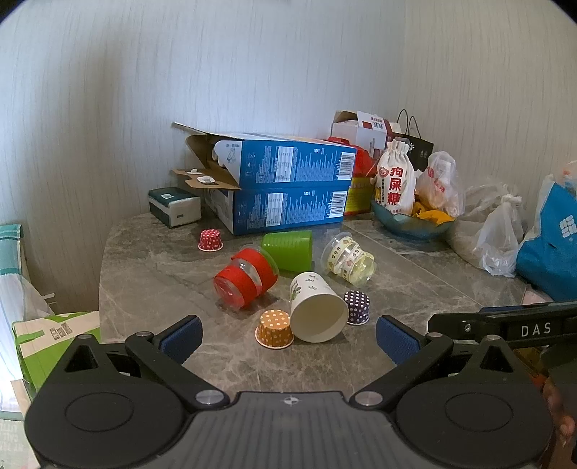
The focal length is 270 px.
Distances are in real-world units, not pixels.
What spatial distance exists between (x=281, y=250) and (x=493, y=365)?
376 mm

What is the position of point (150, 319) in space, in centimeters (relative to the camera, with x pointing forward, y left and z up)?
(32.2, 18.4, -8.5)

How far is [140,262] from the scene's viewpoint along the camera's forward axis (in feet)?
1.459

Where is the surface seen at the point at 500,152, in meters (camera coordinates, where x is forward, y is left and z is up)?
(0.689, -0.763, 0.372)

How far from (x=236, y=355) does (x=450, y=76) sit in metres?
1.184

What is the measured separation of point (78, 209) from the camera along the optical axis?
54.4 cm

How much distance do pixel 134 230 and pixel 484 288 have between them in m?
0.798

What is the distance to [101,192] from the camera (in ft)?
1.860

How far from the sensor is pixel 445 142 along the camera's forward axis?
2.870 ft

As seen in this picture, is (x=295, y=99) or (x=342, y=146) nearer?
(x=342, y=146)

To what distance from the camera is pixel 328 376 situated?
27.9 centimetres

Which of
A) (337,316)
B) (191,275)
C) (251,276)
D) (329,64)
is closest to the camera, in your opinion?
(337,316)

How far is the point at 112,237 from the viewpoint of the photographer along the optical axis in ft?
1.703

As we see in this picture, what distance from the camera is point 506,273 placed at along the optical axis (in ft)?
1.676

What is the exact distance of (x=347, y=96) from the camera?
84.6 cm

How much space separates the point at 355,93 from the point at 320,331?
0.908m

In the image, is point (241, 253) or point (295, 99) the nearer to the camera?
point (241, 253)
